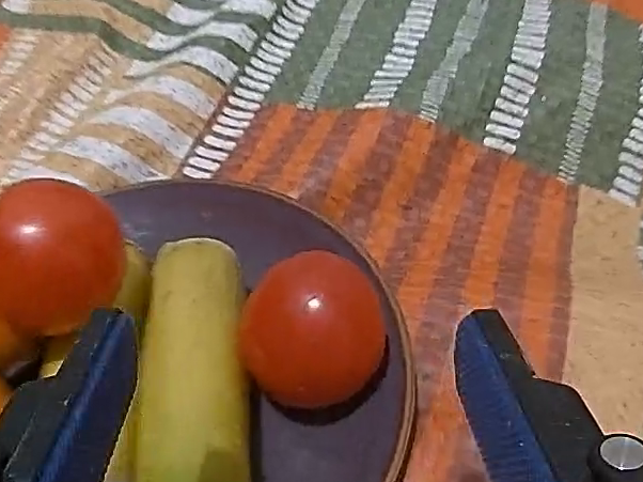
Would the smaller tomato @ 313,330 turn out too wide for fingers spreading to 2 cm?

Yes

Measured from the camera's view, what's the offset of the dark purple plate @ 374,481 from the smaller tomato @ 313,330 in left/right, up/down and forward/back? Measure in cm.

Right: 1.8 cm / down: 4.3 cm / back: 1.5 cm

